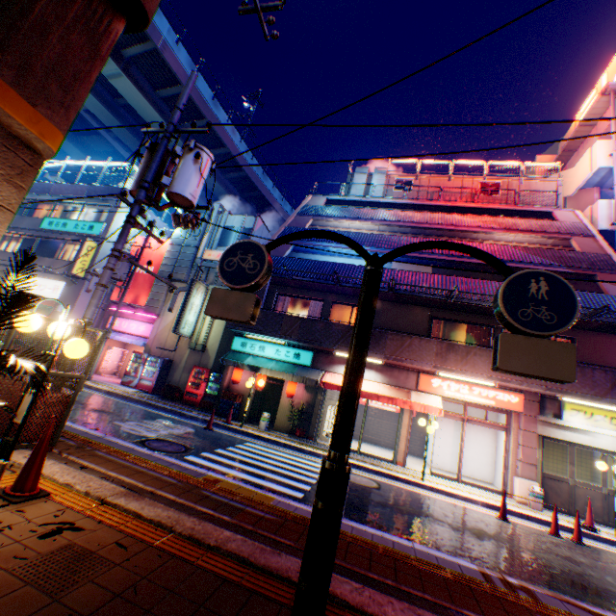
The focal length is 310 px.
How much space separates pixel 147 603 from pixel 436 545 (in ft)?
19.0

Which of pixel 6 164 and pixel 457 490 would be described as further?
pixel 457 490

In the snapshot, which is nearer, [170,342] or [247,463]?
[247,463]

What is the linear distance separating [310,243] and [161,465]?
14.4m

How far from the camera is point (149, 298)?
792 inches

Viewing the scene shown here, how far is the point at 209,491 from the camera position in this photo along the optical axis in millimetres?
5445

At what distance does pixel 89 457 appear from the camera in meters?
5.66

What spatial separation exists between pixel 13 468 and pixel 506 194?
2725cm

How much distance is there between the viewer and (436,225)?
19.2 m

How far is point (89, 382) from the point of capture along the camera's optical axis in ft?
51.8

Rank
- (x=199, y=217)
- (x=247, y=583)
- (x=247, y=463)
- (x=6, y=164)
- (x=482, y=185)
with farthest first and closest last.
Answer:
1. (x=482, y=185)
2. (x=199, y=217)
3. (x=247, y=463)
4. (x=6, y=164)
5. (x=247, y=583)

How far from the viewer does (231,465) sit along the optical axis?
26.6ft

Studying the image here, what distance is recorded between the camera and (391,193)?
2392 cm

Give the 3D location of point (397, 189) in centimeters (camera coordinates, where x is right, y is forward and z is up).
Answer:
(739, 2530, 976)

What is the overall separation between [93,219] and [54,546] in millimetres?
25377

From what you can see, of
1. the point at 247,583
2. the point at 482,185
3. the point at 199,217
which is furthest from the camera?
the point at 482,185

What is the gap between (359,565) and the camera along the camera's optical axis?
416cm

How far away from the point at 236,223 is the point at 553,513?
20.8 metres

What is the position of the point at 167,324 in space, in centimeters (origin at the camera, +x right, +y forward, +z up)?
(-897, 1973, -108)

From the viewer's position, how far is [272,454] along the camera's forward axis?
10.5 meters

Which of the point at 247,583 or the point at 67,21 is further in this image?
the point at 67,21

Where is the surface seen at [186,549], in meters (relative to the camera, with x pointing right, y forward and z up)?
(-1.28, 3.23, -2.53)

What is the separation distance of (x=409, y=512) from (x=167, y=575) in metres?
6.87
